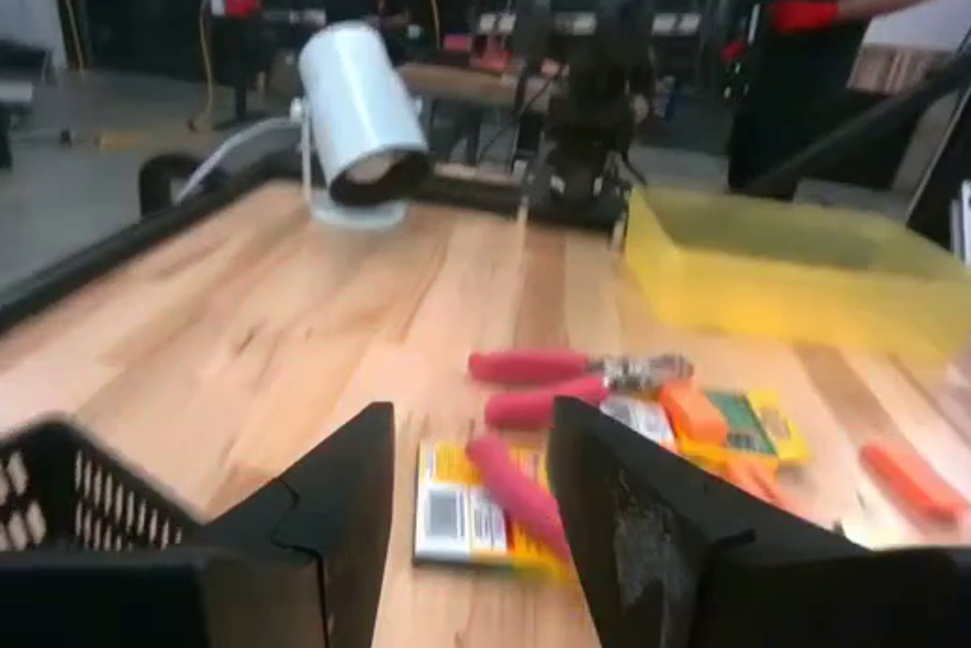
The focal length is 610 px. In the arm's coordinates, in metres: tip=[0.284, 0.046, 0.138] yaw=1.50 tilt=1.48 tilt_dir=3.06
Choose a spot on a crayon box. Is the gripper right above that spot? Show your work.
Crayon box: pixel (475, 518)
Where the gripper would land: below the image
Gap right in the image ≈ 0.026 m
Gap up in the image ≈ 0.126 m
Image right, in the arm's axes = (cos(yaw), sin(yaw)) = (cos(1.50), sin(1.50)) = (0.071, 0.997)
Image up, in the arm's axes = (-sin(yaw), cos(yaw)) = (-0.997, 0.071)
Move = gap right · image right + gap up · image up = 0.026 · (0.071, 0.997) + 0.126 · (-0.997, 0.071) = (-0.124, 0.035) m
Goal = tip + move = (0.284, 0.046) + (-0.124, 0.035) = (0.160, 0.081) m
Distance to move = √((-0.124)² + 0.035²) = 0.129 m
Lined up (within 0.02 m)? 0.129 ≥ 0.02, so no
